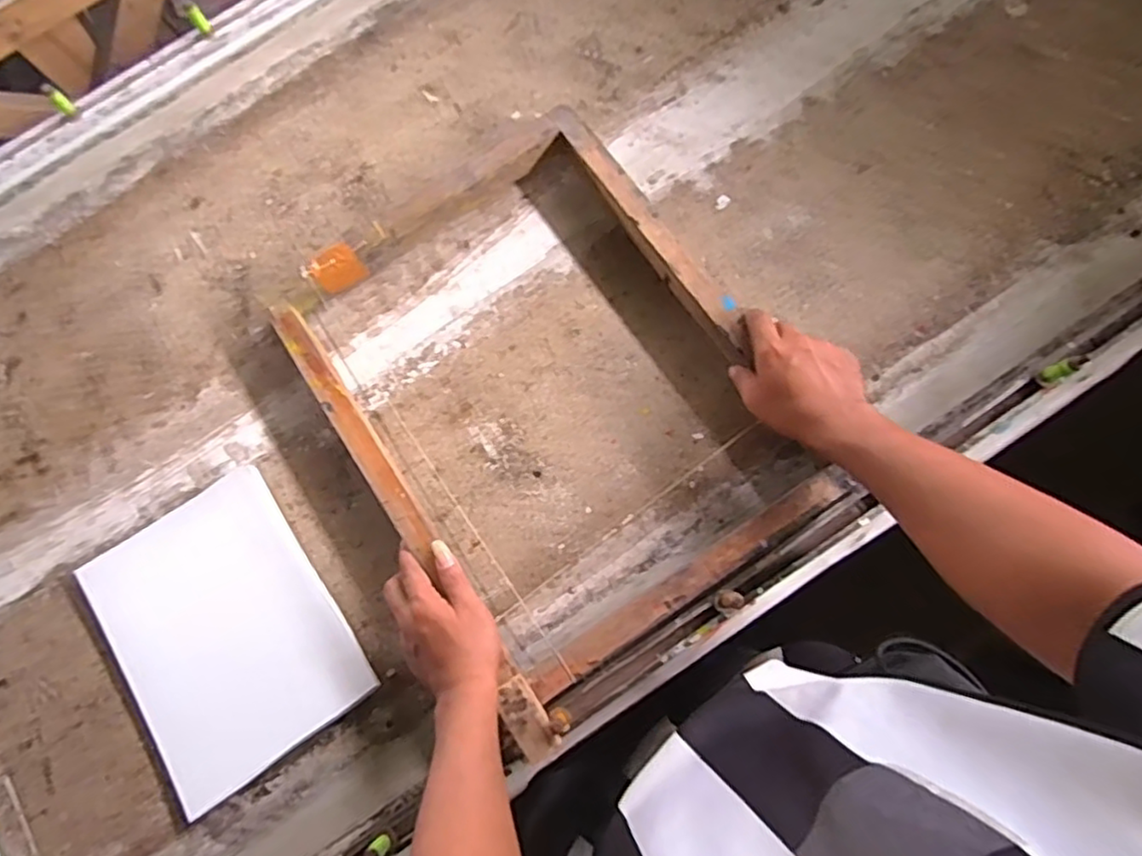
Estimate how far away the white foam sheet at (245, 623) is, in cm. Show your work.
Edge pixels: (153, 521), (290, 754)
True span ~ 27.8 cm
Span in the image = sqrt((290 - 153)**2 + (754 - 521)**2) = 270 px
Focal length ~ 680 px
Distance = focal length * true span / span in the image = 680 * 27.8 / 270 = 70.0 cm
